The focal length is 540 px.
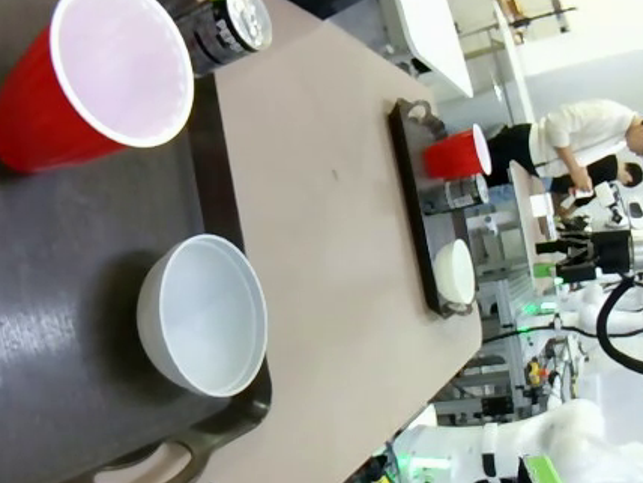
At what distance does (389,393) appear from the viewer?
752 mm

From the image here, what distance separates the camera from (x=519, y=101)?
166.03 inches

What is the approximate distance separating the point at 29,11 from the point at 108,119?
0.433 feet

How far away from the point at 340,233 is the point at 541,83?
15.884ft

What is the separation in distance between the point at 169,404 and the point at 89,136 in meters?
0.233

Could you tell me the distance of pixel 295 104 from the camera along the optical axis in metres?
0.685

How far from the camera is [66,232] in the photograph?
0.350 metres

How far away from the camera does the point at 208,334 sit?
0.418 metres

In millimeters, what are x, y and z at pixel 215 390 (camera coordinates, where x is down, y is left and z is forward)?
(106, 76, 375)

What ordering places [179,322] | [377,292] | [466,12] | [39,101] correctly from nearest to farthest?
1. [39,101]
2. [179,322]
3. [377,292]
4. [466,12]

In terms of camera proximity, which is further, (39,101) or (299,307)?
(299,307)

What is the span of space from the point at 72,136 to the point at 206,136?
220mm

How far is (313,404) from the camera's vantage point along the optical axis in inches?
22.90

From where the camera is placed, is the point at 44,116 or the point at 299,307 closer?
the point at 44,116

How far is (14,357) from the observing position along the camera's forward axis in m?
0.295

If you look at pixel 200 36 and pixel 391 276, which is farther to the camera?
pixel 391 276

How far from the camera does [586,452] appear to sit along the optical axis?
0.877 meters

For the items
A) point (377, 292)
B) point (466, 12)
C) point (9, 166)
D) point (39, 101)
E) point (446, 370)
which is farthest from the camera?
point (466, 12)

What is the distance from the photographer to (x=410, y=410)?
0.809 m

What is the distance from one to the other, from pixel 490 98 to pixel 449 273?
3.957 m

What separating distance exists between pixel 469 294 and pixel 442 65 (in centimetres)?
82.2

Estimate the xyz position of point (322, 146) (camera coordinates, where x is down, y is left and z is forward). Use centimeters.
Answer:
(-12.8, -0.1, 72.6)

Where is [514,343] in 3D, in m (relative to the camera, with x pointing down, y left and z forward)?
(0.543, -1.042, 2.780)
